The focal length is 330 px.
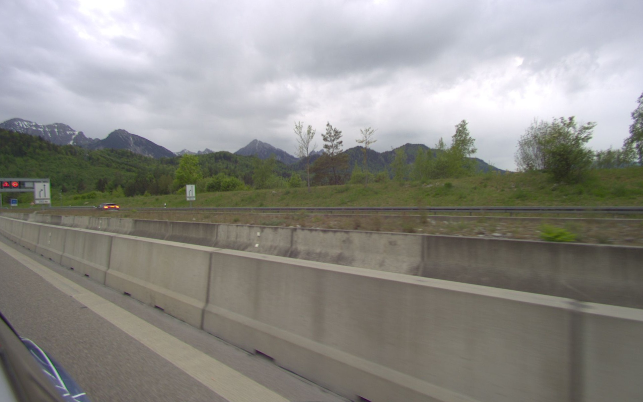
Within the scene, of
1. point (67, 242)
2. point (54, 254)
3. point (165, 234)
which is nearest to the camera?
point (67, 242)

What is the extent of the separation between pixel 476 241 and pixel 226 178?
186ft

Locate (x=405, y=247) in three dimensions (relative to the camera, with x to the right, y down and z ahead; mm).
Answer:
(1708, 887, 6399)

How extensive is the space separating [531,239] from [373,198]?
2489cm

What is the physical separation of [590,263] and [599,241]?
0.51 metres

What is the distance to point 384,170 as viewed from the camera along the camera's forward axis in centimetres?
4346

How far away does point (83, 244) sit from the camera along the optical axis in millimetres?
7418

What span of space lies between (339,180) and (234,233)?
1448 inches

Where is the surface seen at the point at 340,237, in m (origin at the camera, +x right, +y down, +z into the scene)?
(0.53, 0.81, 7.47)

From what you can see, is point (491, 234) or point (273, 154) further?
point (273, 154)

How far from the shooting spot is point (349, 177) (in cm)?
4432

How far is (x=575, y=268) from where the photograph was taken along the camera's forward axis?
4670mm

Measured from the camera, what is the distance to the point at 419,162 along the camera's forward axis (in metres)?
34.3

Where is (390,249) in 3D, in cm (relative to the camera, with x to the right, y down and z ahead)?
(147, 96, 663)

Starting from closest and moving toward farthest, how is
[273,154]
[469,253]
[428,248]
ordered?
[469,253] → [428,248] → [273,154]

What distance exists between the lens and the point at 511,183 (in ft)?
83.3

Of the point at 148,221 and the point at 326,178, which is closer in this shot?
the point at 148,221

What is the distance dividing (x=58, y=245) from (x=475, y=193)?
2498 centimetres

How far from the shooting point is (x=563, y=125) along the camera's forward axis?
2276 centimetres

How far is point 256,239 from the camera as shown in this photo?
9.46 m

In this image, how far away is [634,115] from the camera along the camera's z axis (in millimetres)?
27826

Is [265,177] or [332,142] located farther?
[265,177]

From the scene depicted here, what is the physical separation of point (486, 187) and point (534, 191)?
136 inches
